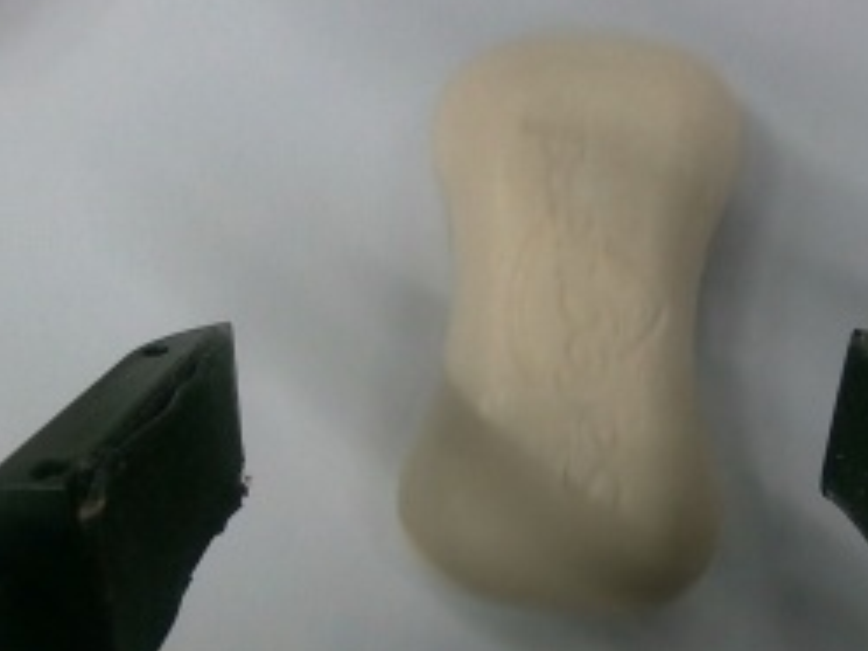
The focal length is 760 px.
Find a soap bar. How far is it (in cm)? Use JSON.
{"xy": [582, 309], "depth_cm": 11.5}
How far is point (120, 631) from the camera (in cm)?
6.8
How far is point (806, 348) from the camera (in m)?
0.139
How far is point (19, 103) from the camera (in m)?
0.158
